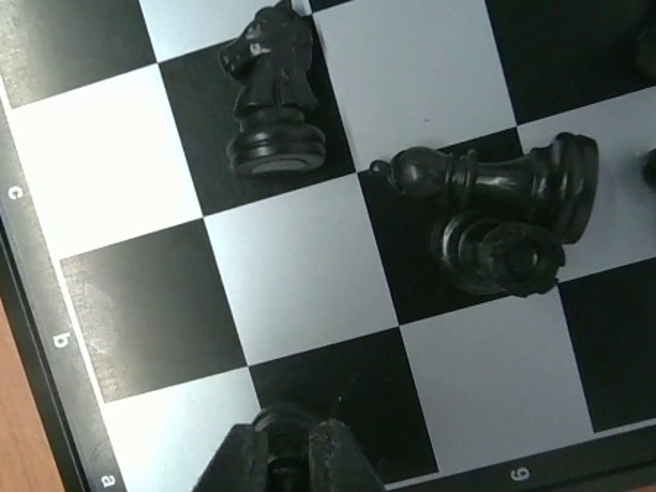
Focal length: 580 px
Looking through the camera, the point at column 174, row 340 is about 11.5 centimeters away.
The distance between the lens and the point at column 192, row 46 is 11.0 centimeters.
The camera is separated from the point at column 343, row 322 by 11.5 centimeters.
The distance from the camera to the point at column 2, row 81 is 11.0 centimeters.
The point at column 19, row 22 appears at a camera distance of 10.9 centimeters.
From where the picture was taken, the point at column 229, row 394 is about 11.6 centimeters away.
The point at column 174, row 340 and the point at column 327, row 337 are 3.1 centimeters apart.
